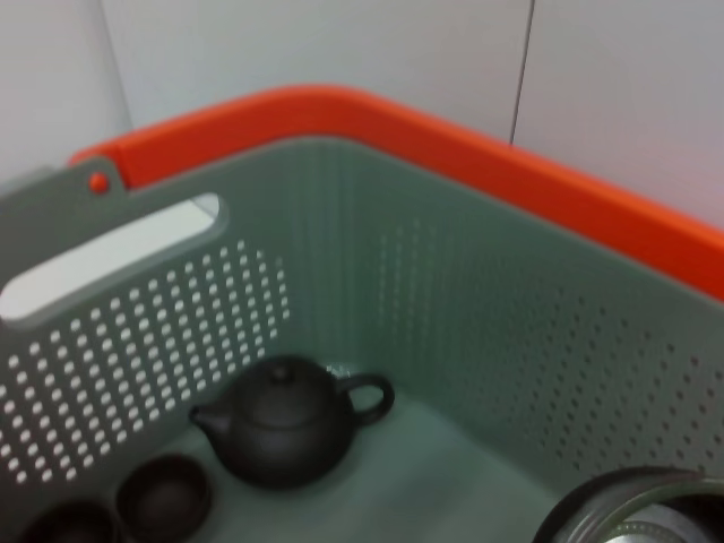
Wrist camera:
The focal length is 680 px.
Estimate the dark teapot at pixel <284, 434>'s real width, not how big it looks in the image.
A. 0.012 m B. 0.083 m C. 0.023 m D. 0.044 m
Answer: B
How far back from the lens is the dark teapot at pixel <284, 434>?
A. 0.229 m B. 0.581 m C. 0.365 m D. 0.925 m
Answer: C
